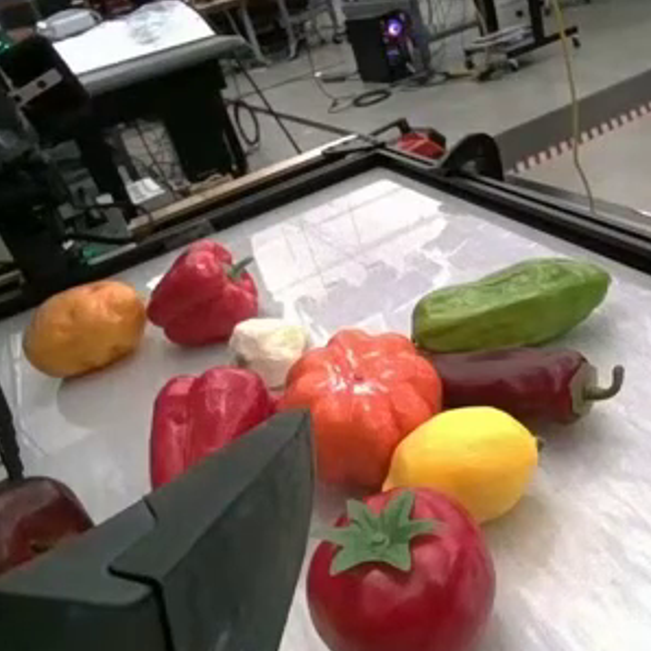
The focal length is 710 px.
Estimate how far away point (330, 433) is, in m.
0.337
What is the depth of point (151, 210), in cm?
85.6
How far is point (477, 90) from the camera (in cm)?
475.7
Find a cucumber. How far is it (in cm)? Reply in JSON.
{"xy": [525, 304], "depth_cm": 42.4}
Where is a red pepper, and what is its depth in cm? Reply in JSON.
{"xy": [204, 302], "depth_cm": 53.0}
